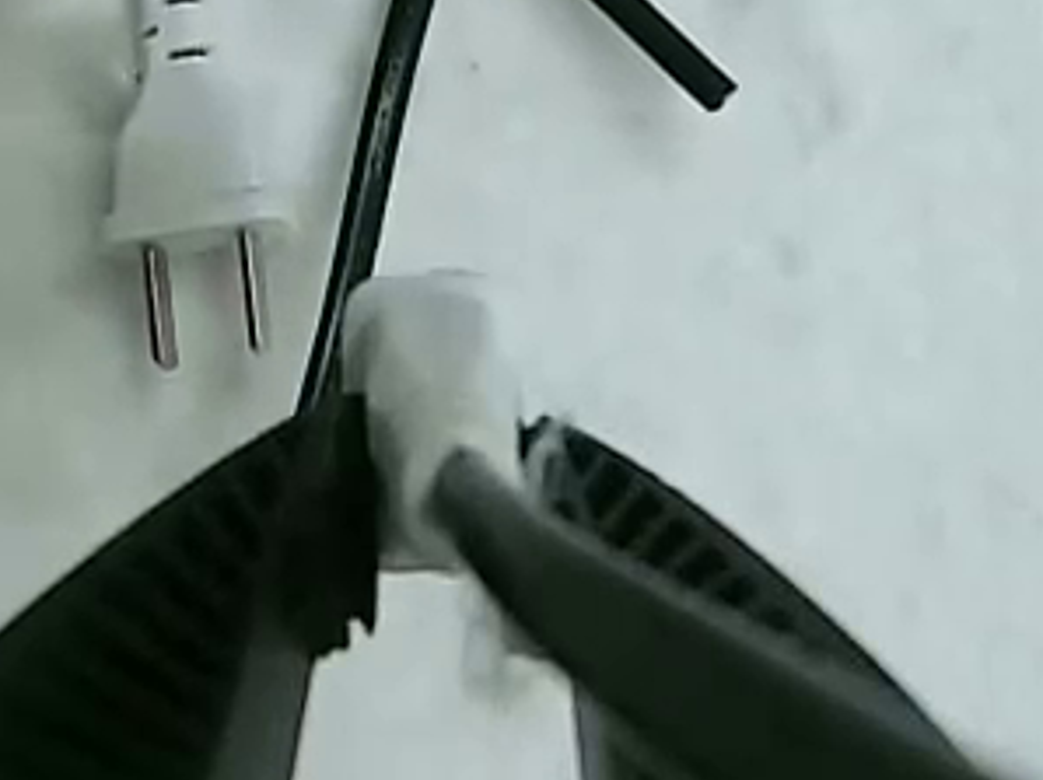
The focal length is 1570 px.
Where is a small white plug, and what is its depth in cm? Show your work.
Location: (194, 194)
Edges: (117, 186), (252, 137)
Span in the image = √((252 - 117)² + (186 - 137)²) = 144 px
Physical span ≈ 1.8 cm
Depth = focal length × physical span / span in the image = 1570 × 1.8 / 144 = 19.6 cm
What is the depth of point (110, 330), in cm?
20.5
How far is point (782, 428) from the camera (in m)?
0.204
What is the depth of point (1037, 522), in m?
0.203
